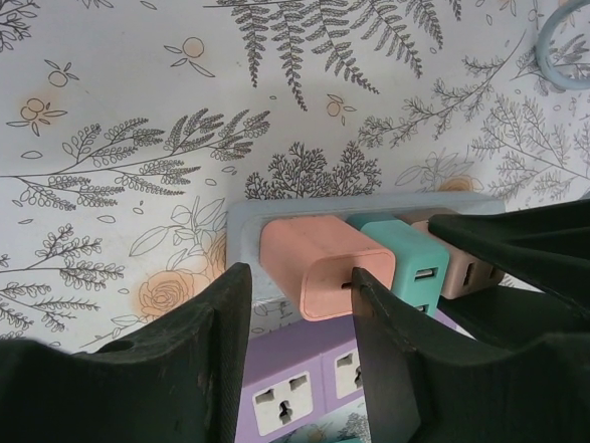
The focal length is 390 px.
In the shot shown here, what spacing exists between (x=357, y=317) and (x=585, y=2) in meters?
0.262

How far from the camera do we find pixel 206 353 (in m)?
0.089

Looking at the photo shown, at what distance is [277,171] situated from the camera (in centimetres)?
19.9

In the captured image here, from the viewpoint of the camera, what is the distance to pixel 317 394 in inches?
8.81

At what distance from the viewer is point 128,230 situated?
176mm

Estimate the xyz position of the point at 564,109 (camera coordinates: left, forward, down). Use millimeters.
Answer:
(-195, 282, -81)

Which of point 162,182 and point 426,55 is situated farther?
point 426,55

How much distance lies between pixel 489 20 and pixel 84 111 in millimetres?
219

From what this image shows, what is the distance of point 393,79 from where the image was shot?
0.209 metres

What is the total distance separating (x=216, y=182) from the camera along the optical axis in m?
0.187

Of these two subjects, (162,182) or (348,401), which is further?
(348,401)

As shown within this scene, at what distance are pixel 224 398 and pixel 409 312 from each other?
55 mm

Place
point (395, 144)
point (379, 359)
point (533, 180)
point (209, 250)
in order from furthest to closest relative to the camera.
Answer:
1. point (533, 180)
2. point (395, 144)
3. point (209, 250)
4. point (379, 359)

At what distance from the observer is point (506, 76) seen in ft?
0.803

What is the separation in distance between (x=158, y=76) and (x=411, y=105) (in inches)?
5.35

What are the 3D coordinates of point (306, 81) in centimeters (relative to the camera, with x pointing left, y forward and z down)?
(-0.5, 18.9, -6.7)

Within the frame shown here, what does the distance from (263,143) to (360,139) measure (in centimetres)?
5.6

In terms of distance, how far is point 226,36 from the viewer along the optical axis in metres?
0.166

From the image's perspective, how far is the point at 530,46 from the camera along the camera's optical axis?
0.803 ft

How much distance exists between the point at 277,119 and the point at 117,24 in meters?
0.076

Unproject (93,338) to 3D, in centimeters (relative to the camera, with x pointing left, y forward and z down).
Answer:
(9.6, 18.7, 5.6)

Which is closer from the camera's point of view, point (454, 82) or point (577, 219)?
point (577, 219)

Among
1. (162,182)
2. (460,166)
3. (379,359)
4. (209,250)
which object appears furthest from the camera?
(460,166)
